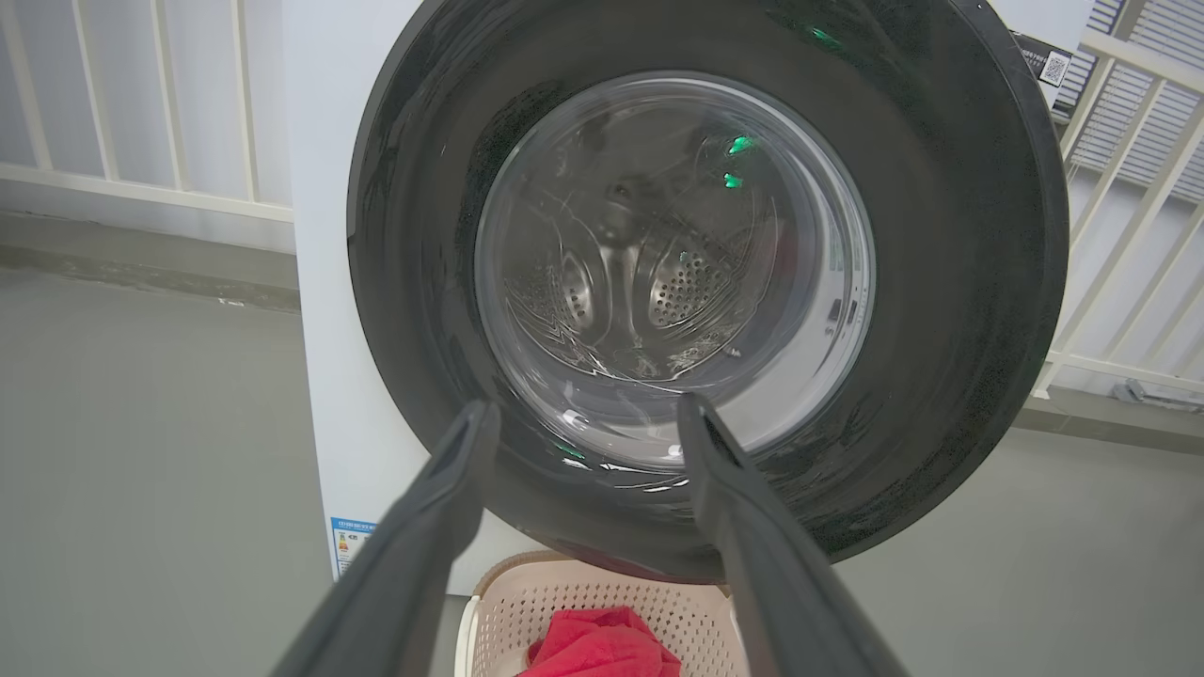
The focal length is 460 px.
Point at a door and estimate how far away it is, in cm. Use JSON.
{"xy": [942, 282], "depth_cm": 26.4}
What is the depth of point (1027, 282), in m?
0.238
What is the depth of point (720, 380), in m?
0.416
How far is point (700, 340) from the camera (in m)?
0.414
